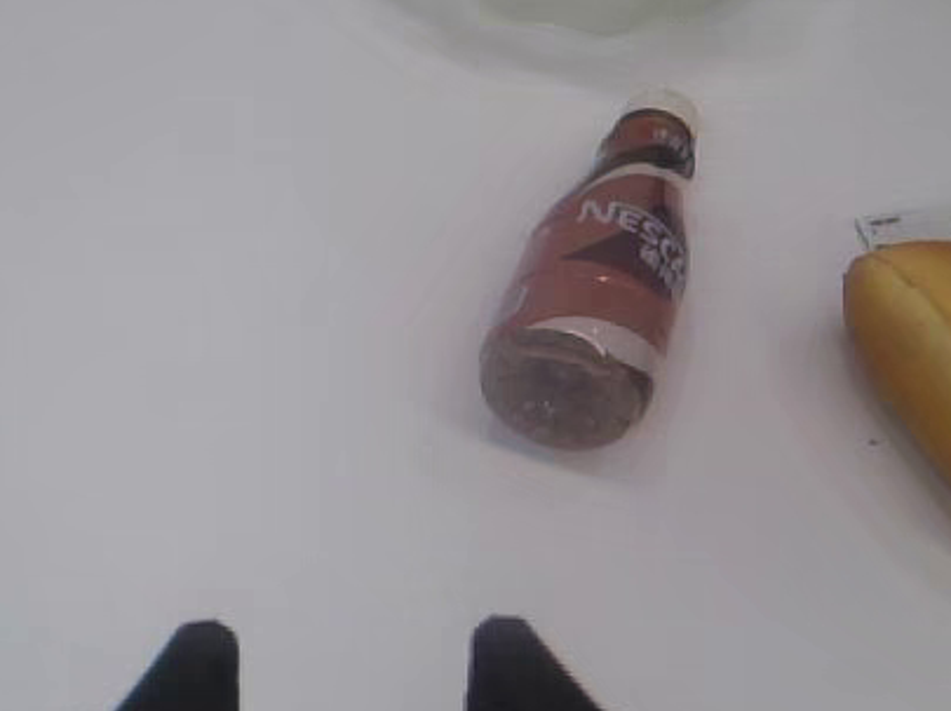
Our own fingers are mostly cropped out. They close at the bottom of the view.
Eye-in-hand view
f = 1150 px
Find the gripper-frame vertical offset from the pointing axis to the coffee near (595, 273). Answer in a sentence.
Go 2.5 cm down.
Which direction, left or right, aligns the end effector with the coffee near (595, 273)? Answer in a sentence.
I'm going with right.
